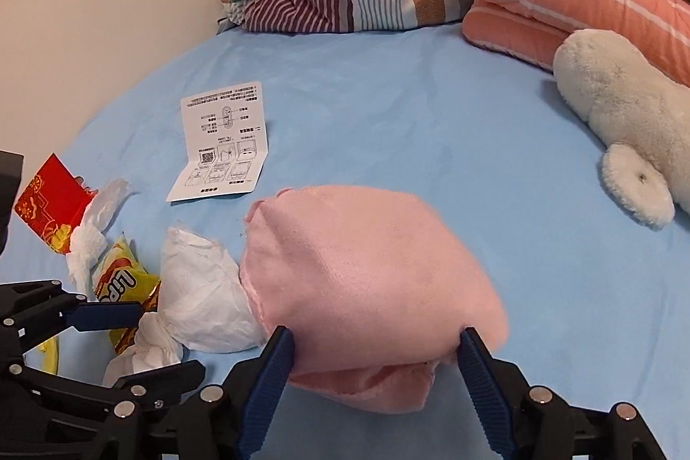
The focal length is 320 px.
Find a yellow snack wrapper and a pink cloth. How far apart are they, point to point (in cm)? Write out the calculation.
Yellow snack wrapper: at (119, 278), depth ~ 16.7 cm
Pink cloth: at (376, 290), depth ~ 10.5 cm
Offset in the image plane ~ 17.9 cm
Depth offset = 16.7 - 10.5 = 6.2 cm
Total distance = sqrt(offset in the image plane**2 + depth offset**2) = sqrt(17.9**2 + 6.2**2) = 18.9 cm
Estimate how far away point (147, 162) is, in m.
0.284
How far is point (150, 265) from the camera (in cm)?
20.3
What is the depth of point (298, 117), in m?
0.287
